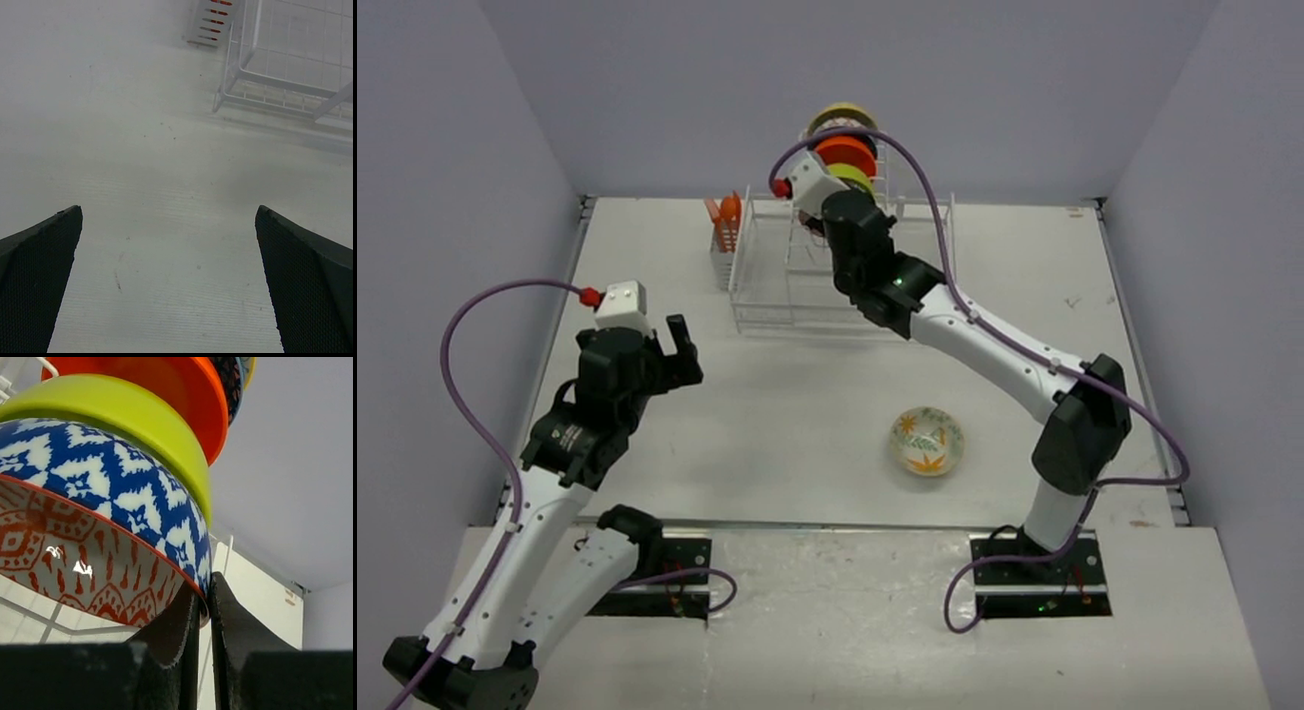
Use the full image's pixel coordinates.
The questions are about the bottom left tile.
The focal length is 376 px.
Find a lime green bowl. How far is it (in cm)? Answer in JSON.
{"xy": [116, 411], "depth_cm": 13.5}
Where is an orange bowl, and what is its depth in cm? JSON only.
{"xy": [144, 359], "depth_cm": 21.7}
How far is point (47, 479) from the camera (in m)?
0.099
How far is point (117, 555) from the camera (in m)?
0.192
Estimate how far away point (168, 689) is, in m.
0.045
